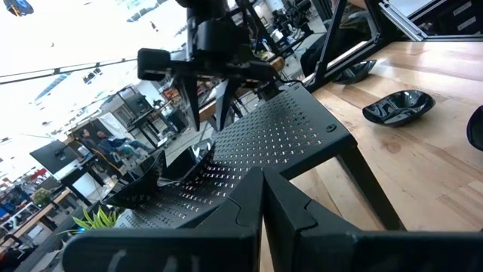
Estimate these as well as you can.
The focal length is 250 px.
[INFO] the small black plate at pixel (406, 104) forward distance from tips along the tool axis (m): 0.270
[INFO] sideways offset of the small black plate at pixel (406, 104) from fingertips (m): right 0.237
